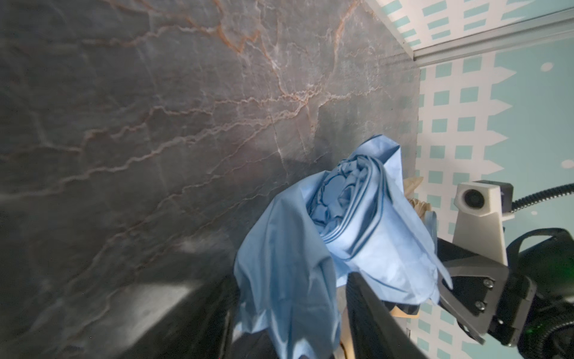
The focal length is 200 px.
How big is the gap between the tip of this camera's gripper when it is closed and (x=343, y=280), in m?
0.040

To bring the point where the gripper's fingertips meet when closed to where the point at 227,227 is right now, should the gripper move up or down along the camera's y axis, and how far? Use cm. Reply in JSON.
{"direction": "up", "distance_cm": 2.7}

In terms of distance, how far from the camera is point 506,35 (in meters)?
0.381

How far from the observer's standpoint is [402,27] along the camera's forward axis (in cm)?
36.1

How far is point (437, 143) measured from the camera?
49.4cm

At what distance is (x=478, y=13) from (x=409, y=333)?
76.1cm

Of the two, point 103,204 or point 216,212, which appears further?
point 216,212

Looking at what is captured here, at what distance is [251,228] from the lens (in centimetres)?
10.6

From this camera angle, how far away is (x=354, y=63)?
0.189m

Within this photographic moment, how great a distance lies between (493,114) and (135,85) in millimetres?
608

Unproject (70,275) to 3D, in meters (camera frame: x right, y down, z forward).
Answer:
(-0.062, 0.027, 0.057)

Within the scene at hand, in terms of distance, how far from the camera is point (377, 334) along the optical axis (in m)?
0.063

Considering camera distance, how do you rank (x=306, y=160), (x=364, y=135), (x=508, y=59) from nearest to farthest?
(x=306, y=160) → (x=364, y=135) → (x=508, y=59)

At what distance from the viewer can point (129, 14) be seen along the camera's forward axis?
0.062 metres

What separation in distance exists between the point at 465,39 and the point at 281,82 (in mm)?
514

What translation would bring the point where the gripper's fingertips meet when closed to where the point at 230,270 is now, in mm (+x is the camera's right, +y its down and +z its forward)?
(-29, -6, 3)

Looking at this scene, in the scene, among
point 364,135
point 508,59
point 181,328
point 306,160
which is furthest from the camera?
point 508,59

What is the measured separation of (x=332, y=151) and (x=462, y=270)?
0.182 meters

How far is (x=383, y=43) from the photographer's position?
245 millimetres

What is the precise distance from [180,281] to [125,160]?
0.048 metres

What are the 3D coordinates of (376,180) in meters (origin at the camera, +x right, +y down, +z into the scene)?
(0.050, 0.003, 0.117)

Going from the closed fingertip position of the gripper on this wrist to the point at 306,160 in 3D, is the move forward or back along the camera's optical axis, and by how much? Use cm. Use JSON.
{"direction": "forward", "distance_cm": 4.6}

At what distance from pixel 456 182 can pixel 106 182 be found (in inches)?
24.46

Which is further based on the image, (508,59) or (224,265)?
(508,59)

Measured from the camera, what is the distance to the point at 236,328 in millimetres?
104

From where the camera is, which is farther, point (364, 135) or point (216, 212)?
point (364, 135)

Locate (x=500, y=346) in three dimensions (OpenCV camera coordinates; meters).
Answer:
(0.504, 0.388, 0.479)
